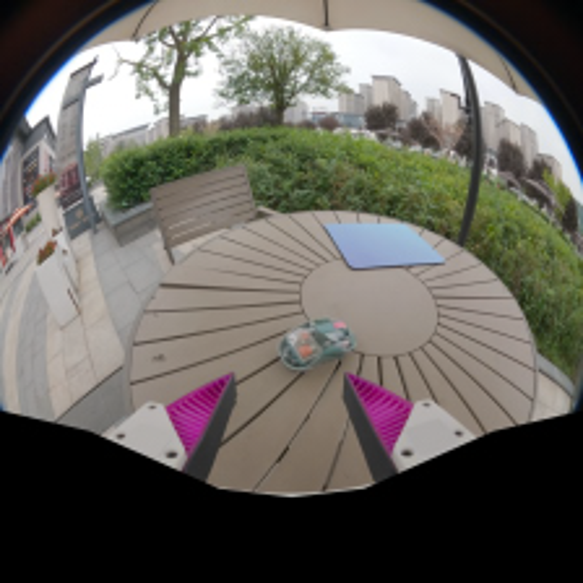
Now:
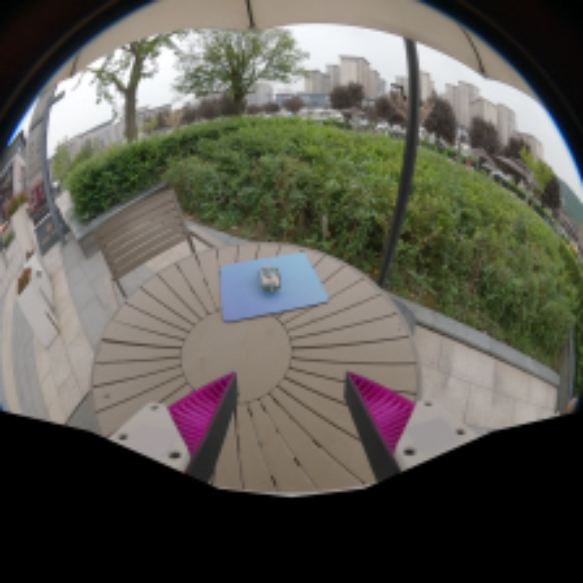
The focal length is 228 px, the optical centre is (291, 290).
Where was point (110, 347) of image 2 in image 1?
[175, 293]
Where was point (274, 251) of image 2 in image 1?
[375, 219]
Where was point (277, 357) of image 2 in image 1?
[423, 304]
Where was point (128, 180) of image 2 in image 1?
[172, 174]
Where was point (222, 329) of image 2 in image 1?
[350, 275]
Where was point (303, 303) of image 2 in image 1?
[424, 260]
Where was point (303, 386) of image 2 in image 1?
[458, 332]
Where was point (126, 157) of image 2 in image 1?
[171, 150]
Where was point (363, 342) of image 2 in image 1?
[486, 297]
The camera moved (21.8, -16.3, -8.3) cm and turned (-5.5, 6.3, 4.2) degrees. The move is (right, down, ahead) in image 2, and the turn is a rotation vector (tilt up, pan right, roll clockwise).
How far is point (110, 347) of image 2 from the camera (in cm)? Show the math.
In image 1: (175, 293)
Lens distortion: too large to triangulate
Depth by eye ≈ 43.7 cm
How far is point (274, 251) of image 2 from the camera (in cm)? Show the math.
In image 1: (375, 219)
Lens distortion: too large to triangulate
Depth by eye ≈ 71.8 cm
